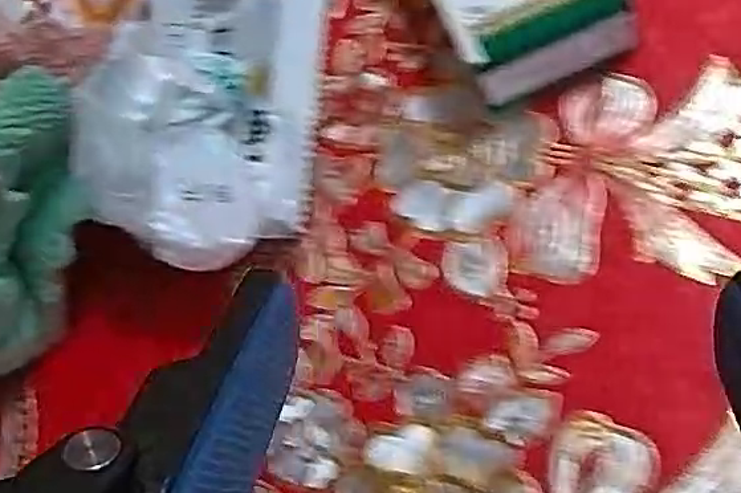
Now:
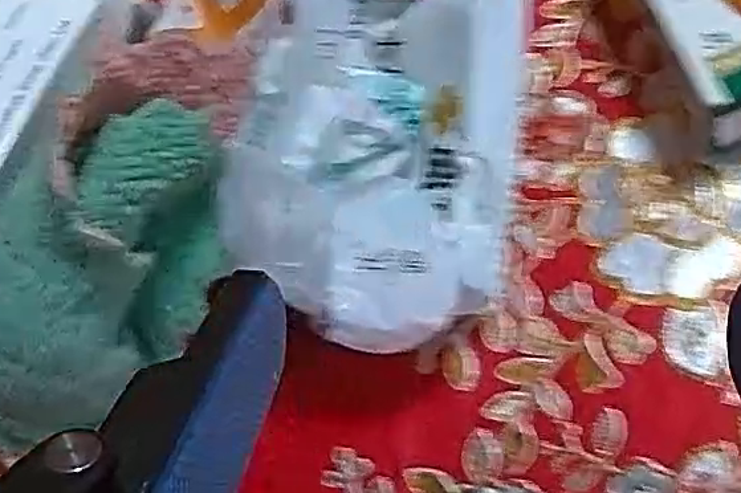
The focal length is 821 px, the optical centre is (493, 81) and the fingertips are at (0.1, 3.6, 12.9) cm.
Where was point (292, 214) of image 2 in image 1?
[129, 156]
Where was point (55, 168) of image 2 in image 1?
out of view
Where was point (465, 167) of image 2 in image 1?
[273, 124]
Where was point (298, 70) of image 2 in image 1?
[137, 45]
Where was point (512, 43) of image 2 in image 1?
[314, 22]
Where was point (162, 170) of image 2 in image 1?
[31, 121]
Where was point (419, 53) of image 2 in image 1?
[245, 37]
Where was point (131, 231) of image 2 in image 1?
[10, 172]
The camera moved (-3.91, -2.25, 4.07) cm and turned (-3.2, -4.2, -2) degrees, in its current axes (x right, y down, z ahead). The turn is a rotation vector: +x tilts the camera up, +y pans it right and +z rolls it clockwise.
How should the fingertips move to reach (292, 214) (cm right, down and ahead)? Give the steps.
Same point in image 1: (129, 156)
Lens distortion: large, but it mostly cancels out here
With the camera's turn undone = (129, 156) rotated by (3.2, 4.2, 2) degrees = (198, 97)
Parallax in y = 97 - 214 = -117 px
Pixels from centre = 97 - 81 = 16 px
Depth = (focal length × move down - pixels from centre × move ahead) / parallax = (821 × (-2.25) - 16 × 4.07) / (-117) = (-1847.25 - 65.12) / (-117) = -1912.37 / (-117) = 16.3 cm
Right of the camera = (x - centre x) × depth / focal length = (292 - 493) × 16.3 / 821 = -4.0 cm
Down from the camera = (y - centre y) × depth / focal length = (214 - 81) × 16.3 / 821 = 2.6 cm
Offset = (right, down, depth) - fingertips = (-4.0, 2.6, 16.3) - (0.1, 3.6, 12.9) = (-4.1, -1.0, 3.4) cm
Would the fingertips close on that exact spot? no
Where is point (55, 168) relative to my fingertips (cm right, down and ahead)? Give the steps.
Same point in image 1: out of view, so can't triangulate
Estimated depth ≈ 14.6 cm
Right of the camera ≈ -8.7 cm
Down from the camera ≈ 1.7 cm
Offset = (right, down, depth) - fingertips = (-8.7, 1.7, 14.6) - (0.1, 3.6, 12.9) = (-8.8, -1.9, 1.7) cm
Would the fingertips close on that exact spot? no
